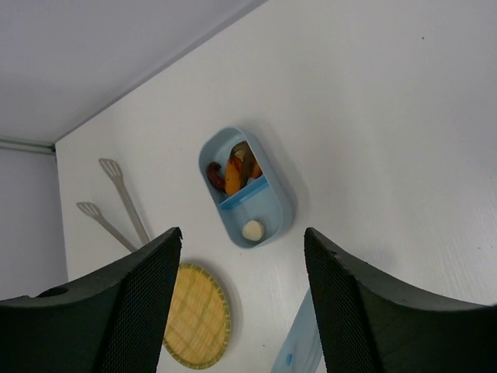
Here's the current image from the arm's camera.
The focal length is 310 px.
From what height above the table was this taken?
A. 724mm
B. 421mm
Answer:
B
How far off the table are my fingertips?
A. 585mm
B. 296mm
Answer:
B
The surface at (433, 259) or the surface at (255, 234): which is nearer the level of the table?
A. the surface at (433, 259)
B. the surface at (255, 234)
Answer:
A
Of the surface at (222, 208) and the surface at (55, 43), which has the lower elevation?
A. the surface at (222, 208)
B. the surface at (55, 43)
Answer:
A
